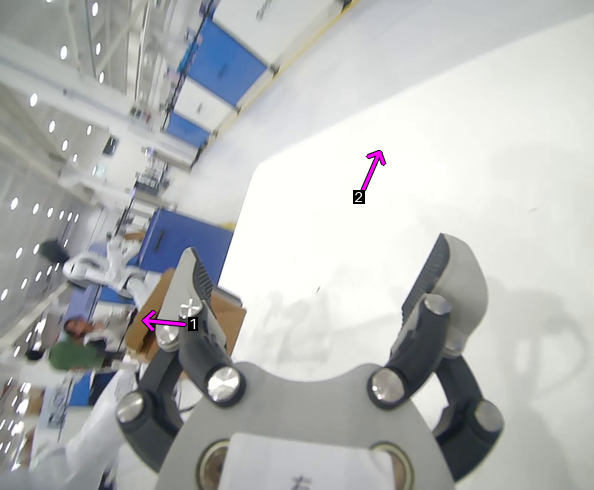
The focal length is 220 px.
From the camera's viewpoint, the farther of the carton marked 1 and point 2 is point 2.
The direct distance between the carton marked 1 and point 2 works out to 0.4 m.
